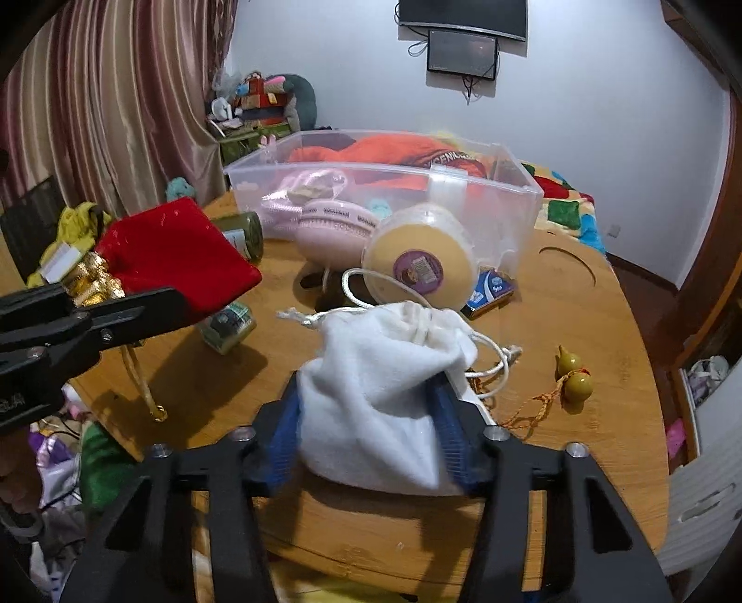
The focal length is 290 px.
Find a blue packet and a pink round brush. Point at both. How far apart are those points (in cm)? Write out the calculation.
Blue packet: pixel (492, 288), depth ≈ 19.1 cm
Pink round brush: pixel (334, 227), depth ≈ 16.6 cm
Difference in the image plane ≈ 11.4 cm
Depth difference = 19.1 − 16.6 = 2.5 cm
Total distance = √(difference in the image plane² + depth difference²) = √(11.4² + 2.5²) = 11.7 cm
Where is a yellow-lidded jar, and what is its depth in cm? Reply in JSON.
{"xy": [422, 260], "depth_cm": 15.2}
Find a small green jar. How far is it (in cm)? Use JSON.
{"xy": [227, 327], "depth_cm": 16.5}
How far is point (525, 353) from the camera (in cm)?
16.3
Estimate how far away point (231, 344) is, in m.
0.16
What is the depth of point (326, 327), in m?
0.11
